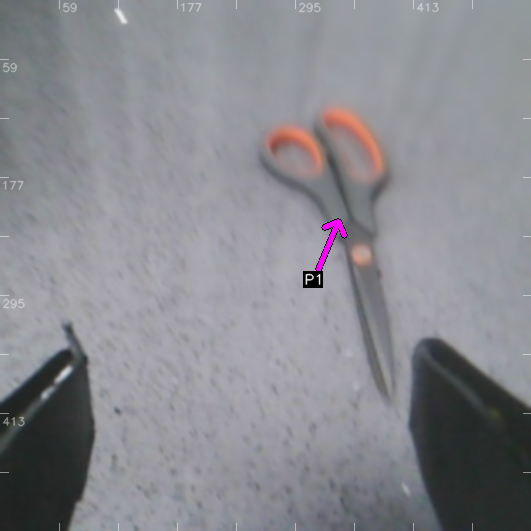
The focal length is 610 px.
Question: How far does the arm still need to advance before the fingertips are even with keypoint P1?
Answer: 0.228 m more.

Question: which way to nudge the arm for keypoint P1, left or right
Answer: Should be right.

